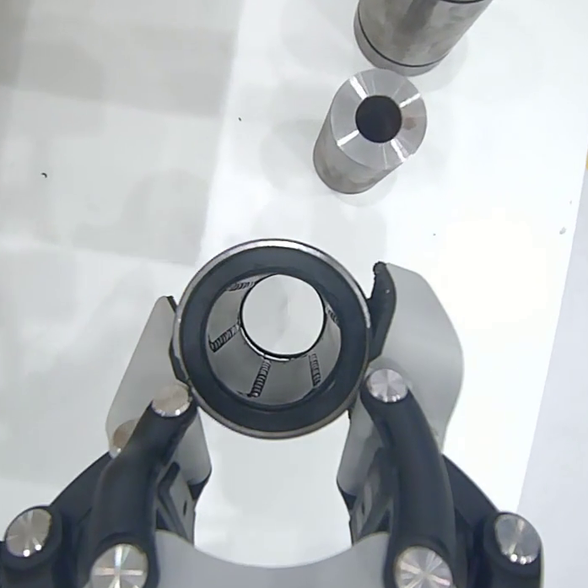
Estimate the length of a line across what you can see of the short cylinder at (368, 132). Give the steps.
Actual size ≈ 3.6 cm
Edge pixels: (326, 116), (415, 151)
Size in the image = √((415 - 326)² + (151 - 116)²) = 96 px
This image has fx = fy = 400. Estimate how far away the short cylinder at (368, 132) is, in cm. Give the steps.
Depth = focal length × actual size / size in the image = 400 × 3.6 / 96 = 15.0 cm
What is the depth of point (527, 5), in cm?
19.8
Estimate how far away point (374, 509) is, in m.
0.077
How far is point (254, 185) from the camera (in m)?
0.199
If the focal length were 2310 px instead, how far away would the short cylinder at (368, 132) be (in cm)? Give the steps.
Depth = focal length × actual size / size in the image = 2310 × 3.6 / 96 = 86.6 cm
